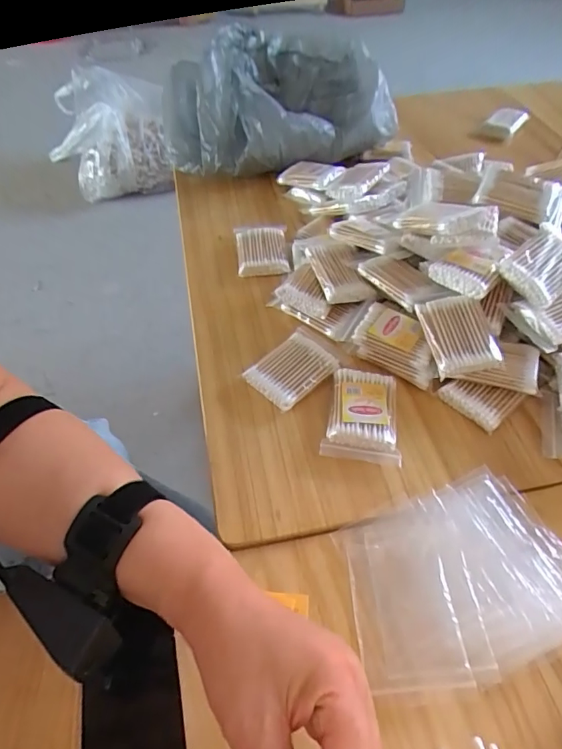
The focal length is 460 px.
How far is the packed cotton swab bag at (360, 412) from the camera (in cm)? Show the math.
Edge pixels: (360, 370), (360, 460)
Real size ≈ 7.9 cm
Size in the image = 460 - 370 = 90 px
Distance from the camera = focal length · real size / size in the image = 460 · 7.9 / 90 = 40.4 cm
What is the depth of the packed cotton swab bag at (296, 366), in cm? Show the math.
Edge pixels: (261, 394), (321, 344)
Real size ≈ 7.5 cm
Size in the image = √((321 - 261)² + (394 - 344)²) = 78 px
Distance from the camera = focal length · real size / size in the image = 460 · 7.5 / 78 = 44.2 cm
